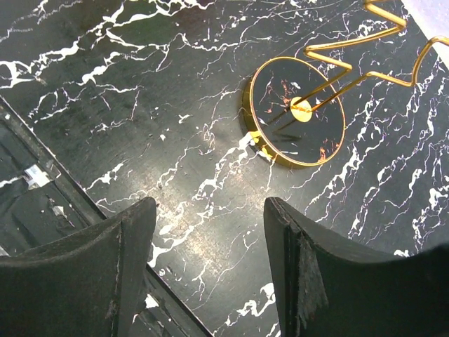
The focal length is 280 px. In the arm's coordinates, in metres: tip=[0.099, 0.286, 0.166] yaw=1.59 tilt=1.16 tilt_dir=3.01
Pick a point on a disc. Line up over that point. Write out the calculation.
Disc: pixel (298, 137)
Where the gripper would land: (164, 222)
Error right in the image ≈ 0.163 m
Error up in the image ≈ 0.110 m
Image right, in the arm's axes = (cos(yaw), sin(yaw)) = (cos(1.59), sin(1.59)) = (-0.019, 1.000)
Image up, in the arm's axes = (-sin(yaw), cos(yaw)) = (-1.000, -0.019)
Move = error right × image right + error up × image up = 0.163 × (-0.019, 1.000) + 0.110 × (-1.000, -0.019) = (-0.113, 0.161) m
New position = tip + move = (0.099, 0.286) + (-0.113, 0.161) = (-0.014, 0.447) m
Distance to move = √((-0.113)² + 0.161²) = 0.197 m
Lined up before the move (within 0.02 m)? 0.197 ≥ 0.02, so no
